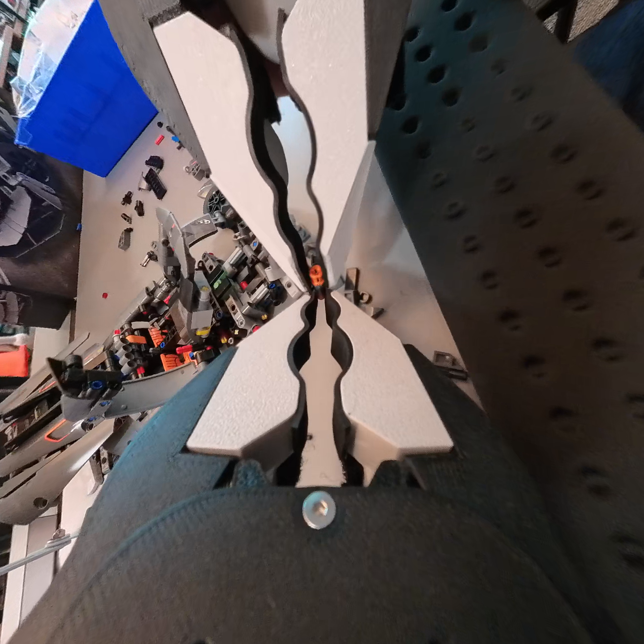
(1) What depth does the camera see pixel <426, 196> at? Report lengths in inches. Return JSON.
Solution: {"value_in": 6.1}
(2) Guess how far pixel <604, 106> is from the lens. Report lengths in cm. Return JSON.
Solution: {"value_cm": 11.9}
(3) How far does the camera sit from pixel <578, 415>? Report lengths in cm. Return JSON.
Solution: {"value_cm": 10.6}
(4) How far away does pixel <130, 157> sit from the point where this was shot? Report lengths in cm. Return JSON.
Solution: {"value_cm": 42.7}
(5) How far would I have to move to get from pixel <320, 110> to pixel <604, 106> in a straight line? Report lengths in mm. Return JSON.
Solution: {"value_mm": 130}
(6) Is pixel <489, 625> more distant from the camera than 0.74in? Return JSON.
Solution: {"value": true}
